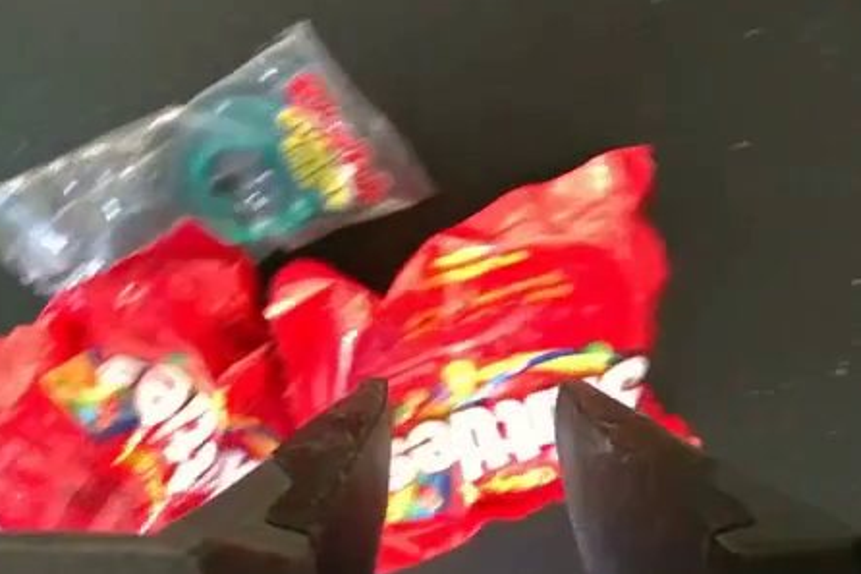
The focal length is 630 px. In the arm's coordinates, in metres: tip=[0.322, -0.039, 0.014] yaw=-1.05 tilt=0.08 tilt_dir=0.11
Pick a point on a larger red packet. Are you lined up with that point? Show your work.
Larger red packet: pixel (516, 310)
Going straight down, the gripper lands at: (480, 411)
Offset right in the image ≈ 0.006 m
Offset up in the image ≈ 0.017 m
Image right, in the arm's axes = (cos(yaw), sin(yaw)) = (cos(-1.05), sin(-1.05)) = (0.498, -0.867)
Image up, in the arm's axes = (-sin(yaw), cos(yaw)) = (0.867, 0.498)
Move = offset right · image right + offset up · image up = 0.006 · (0.498, -0.867) + 0.017 · (0.867, 0.498) = (0.018, 0.003) m
New position = tip + move = (0.322, -0.039) + (0.018, 0.003) = (0.340, -0.036) m
Distance to move = √(0.018² + 0.003²) = 0.018 m
Lined up (within 0.02 m)? 0.018 < 0.02, so yes
